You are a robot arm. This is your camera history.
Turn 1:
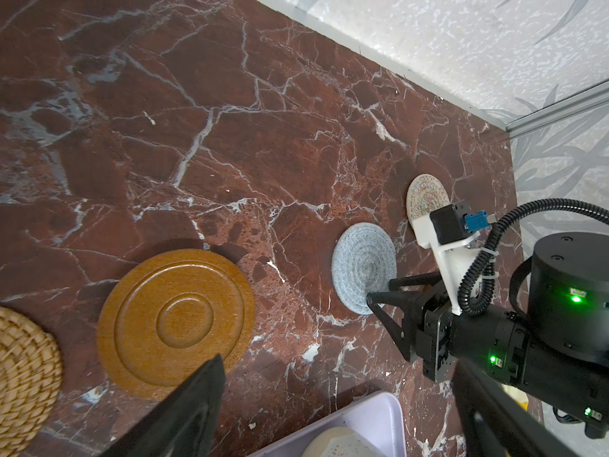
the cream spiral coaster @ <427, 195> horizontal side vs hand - right
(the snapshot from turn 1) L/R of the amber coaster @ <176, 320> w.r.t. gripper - left
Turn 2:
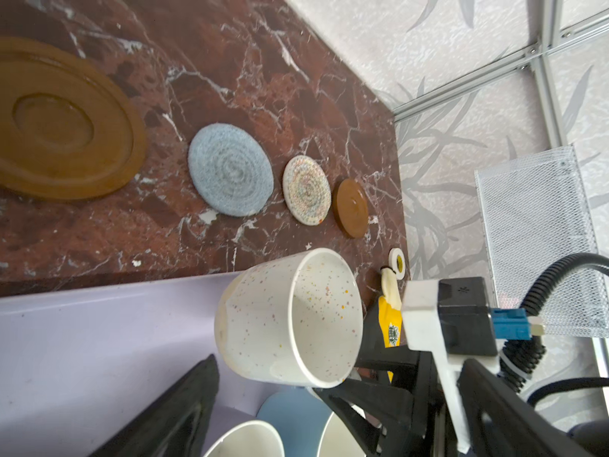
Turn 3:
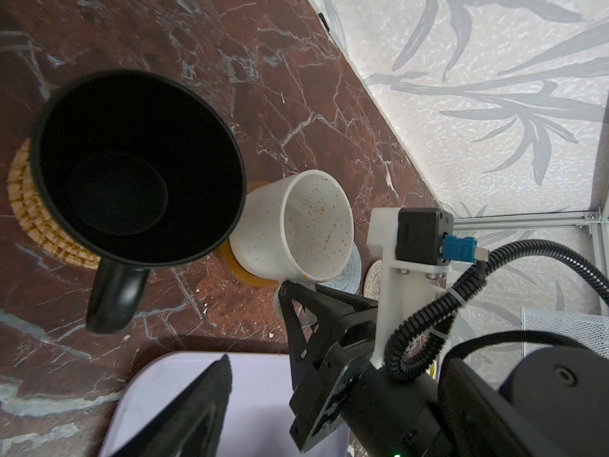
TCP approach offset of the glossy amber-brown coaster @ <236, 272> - 151 mm
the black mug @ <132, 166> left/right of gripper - left
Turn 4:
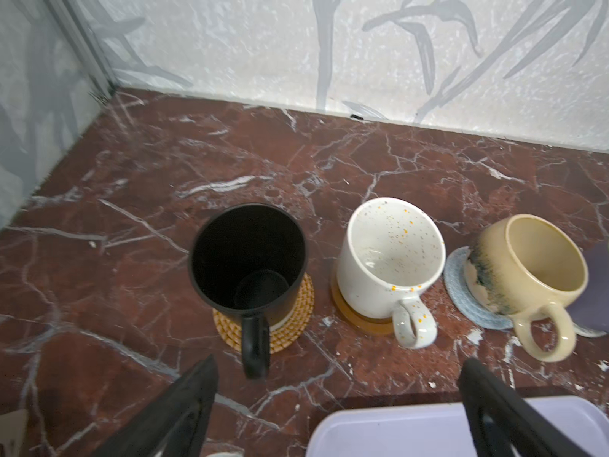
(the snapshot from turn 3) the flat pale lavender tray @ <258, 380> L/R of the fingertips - left
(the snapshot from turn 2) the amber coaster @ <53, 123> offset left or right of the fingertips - left 208 mm
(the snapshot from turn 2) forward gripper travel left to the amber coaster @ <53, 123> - 143 mm
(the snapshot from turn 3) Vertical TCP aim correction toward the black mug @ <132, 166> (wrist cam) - up
